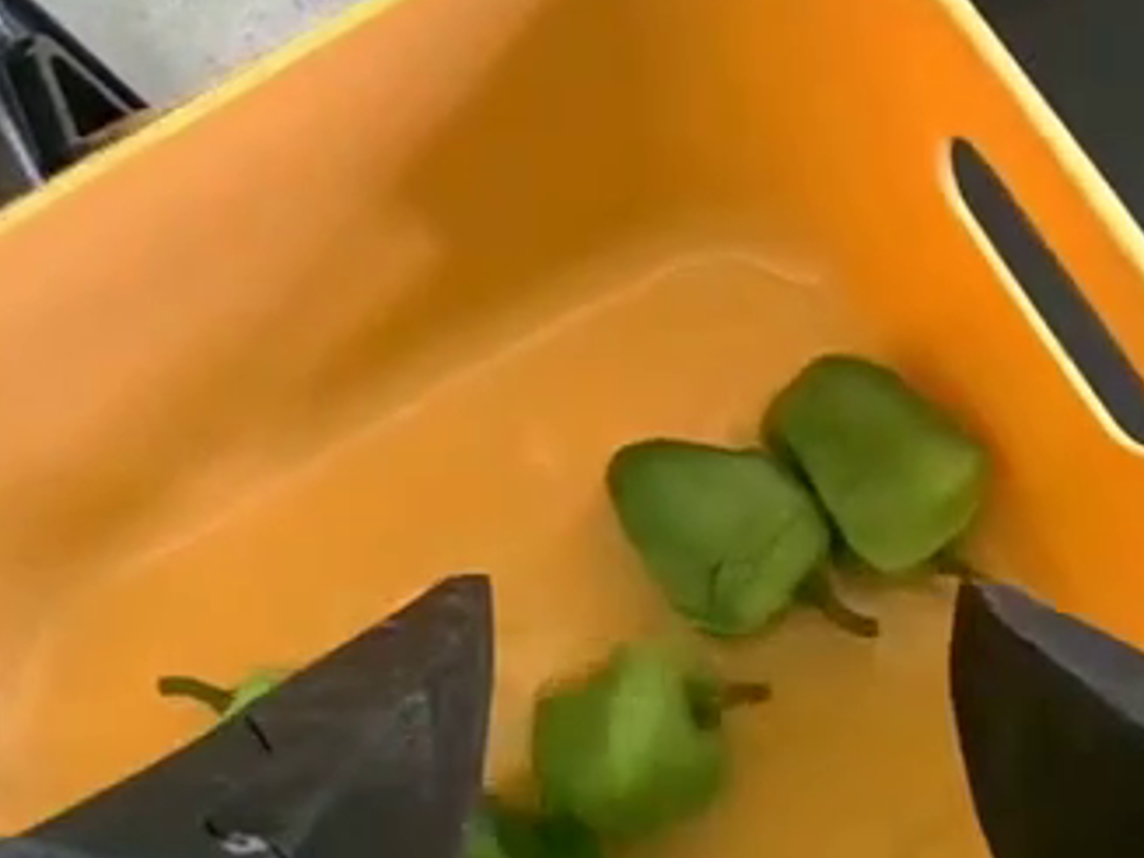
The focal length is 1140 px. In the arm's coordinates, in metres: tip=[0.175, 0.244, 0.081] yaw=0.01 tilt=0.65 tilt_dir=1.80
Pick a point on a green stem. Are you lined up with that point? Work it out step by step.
Green stem: pixel (862, 625)
Going straight down, the gripper lands at: (766, 697)
Offset right in the image ≈ 0.017 m
Offset up in the image ≈ 0.012 m
Image right, in the arm's axes = (cos(yaw), sin(yaw)) = (cos(0.01), sin(0.01)) = (1.000, 0.010)
Image up, in the arm's axes = (-sin(yaw), cos(yaw)) = (-0.010, 1.000)
Move = offset right * image right + offset up * image up = 0.017 * (1.000, 0.010) + 0.012 * (-0.010, 1.000) = (0.017, 0.012) m
New position = tip + move = (0.175, 0.244) + (0.017, 0.012) = (0.192, 0.256) m
Distance to move = sqrt(0.017^2 + 0.012^2) = 0.021 m
Lined up (within 0.02 m)? 0.021 >= 0.02, so no
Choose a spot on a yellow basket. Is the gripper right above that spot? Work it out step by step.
Yellow basket: pixel (246, 393)
Going straight down, the gripper lands at: (766, 697)
Offset right in the image ≈ -0.088 m
Offset up in the image ≈ 0.053 m
Image right, in the arm's axes = (cos(yaw), sin(yaw)) = (cos(0.01), sin(0.01)) = (1.000, 0.010)
Image up, in the arm's axes = (-sin(yaw), cos(yaw)) = (-0.010, 1.000)
Move = offset right * image right + offset up * image up = -0.088 * (1.000, 0.010) + 0.053 * (-0.010, 1.000) = (-0.089, 0.052) m
New position = tip + move = (0.175, 0.244) + (-0.089, 0.052) = (0.086, 0.296) m
Distance to move = sqrt((-0.089)^2 + 0.052^2) = 0.103 m
Lined up (within 0.02 m)? 0.103 >= 0.02, so no
